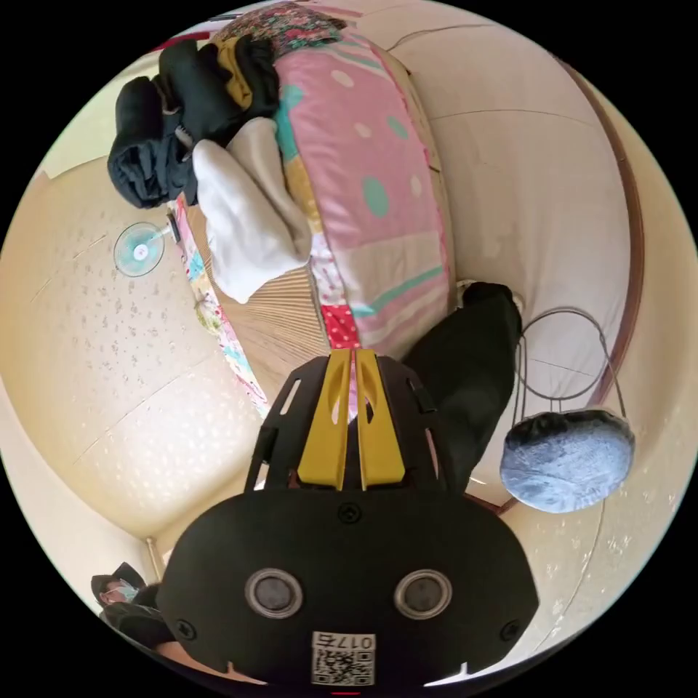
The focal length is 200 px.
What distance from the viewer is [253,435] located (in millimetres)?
1759
